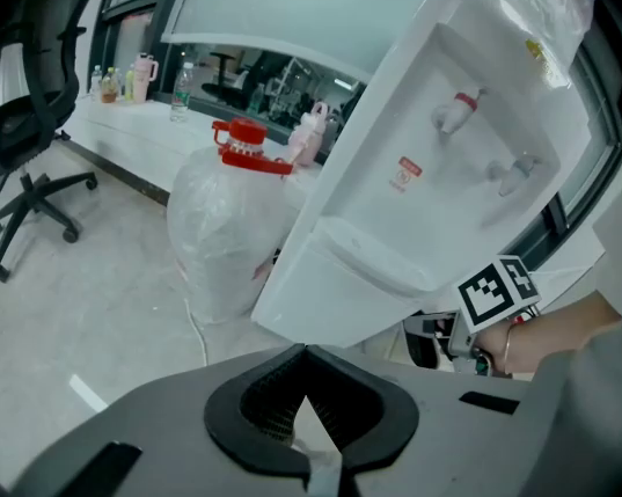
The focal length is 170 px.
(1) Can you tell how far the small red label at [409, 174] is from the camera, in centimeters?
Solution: about 21 cm
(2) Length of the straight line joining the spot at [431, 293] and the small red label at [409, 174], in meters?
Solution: about 0.21 m
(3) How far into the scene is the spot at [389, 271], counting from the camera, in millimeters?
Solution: about 248 mm
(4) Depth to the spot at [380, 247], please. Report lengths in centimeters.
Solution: about 28 cm
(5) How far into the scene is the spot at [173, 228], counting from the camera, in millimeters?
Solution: about 266 mm
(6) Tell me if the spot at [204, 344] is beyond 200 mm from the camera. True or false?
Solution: true
